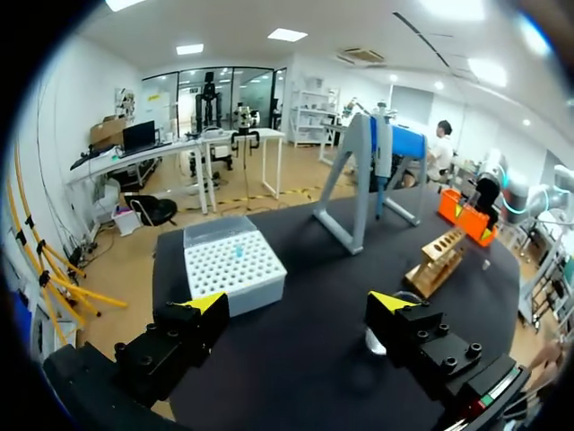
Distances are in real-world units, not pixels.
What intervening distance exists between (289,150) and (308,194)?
2.15 metres

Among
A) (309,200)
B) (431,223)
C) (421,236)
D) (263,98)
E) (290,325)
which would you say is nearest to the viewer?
(290,325)

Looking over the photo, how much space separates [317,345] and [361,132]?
35.1 centimetres

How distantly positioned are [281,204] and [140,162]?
2240 mm

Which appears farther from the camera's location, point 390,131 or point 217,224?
point 217,224

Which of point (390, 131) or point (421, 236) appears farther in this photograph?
point (421, 236)

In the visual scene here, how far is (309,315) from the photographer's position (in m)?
0.27

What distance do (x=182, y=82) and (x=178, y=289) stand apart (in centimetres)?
582.7

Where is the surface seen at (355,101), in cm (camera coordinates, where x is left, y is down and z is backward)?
(-88.4, -184.0, -232.8)

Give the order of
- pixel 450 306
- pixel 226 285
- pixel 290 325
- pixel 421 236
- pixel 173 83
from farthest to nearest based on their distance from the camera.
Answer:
pixel 173 83 → pixel 421 236 → pixel 450 306 → pixel 290 325 → pixel 226 285

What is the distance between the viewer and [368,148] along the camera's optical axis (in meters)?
0.31

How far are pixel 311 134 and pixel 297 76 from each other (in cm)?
157.9

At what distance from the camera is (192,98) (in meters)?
3.81

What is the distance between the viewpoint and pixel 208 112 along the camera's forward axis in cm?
228.8

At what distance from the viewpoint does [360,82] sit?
4233 millimetres

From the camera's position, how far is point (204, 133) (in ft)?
4.56

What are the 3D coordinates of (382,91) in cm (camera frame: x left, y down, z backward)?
(-285.1, -443.3, -470.2)

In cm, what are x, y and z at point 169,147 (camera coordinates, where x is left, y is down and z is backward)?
(104.7, -63.3, -121.5)

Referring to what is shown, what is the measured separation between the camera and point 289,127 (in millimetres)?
4425

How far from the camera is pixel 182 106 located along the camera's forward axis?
3804mm

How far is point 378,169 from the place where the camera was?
32.7cm

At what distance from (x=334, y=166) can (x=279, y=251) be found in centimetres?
21.2

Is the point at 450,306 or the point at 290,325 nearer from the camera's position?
the point at 290,325
